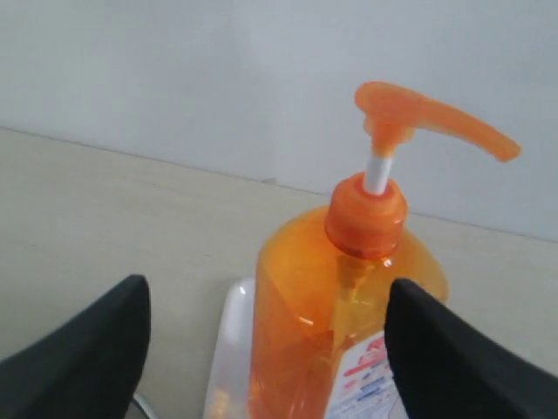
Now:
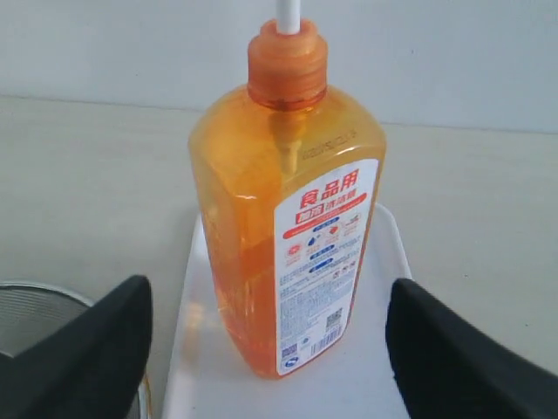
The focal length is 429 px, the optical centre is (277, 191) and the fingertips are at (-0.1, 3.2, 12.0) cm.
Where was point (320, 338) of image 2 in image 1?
out of view
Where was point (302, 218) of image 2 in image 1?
[364, 359]
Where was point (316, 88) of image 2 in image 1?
[392, 242]
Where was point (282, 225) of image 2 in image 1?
[345, 365]
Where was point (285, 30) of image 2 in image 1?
[372, 190]
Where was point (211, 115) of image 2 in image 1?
[283, 235]
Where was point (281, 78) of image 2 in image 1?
[362, 232]
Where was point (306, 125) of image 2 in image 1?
[379, 273]
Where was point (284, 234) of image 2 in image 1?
[345, 372]
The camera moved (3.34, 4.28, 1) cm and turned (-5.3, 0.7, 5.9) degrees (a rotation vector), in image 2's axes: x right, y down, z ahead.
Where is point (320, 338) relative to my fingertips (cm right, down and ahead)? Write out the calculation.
In image 1: out of view, so can't triangulate
Depth ≈ 30.3 cm
Right of the camera = (x - centre x) · depth / focal length = (320 - 277) · 30.3 / 429 = 3.0 cm
Down from the camera = (y - centre y) · depth / focal length = (338 - 191) · 30.3 / 429 = 10.4 cm
Offset = (right, down, depth) - fingertips = (3.0, 10.4, 30.3) - (-0.1, 3.2, 12.0) = (3.1, 7.2, 18.3) cm
Would closing now pinch that exact spot? no
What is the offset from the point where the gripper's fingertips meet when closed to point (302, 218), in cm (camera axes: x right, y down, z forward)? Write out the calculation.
In image 1: (364, 359)
Lens distortion: small
Corrected for the turn = (364, 359) rotated by (5.3, -0.7, -5.9) degrees = (370, 305)
Disparity in y = 305 - 218 = 87 px
Pixels from centre = 305 - 191 = 114 px
Depth = (focal length · move down - pixels from centre · move ahead) / disparity = (429 · 4.28 - 114 · 1) / 87 = (1836.12 - 114) / 87 = 1722.12 / 87 = 19.8 cm
Right of the camera = (x - centre x) · depth / focal length = (302 - 277) · 19.8 / 429 = 1.2 cm
Down from the camera = (y - centre y) · depth / focal length = (218 - 191) · 19.8 / 429 = 1.2 cm
Offset = (right, down, depth) - fingertips = (1.2, 1.2, 19.8) - (-0.1, 3.2, 12.0) = (1.3, -2.0, 7.8) cm
Would closing now pinch that exact spot? no
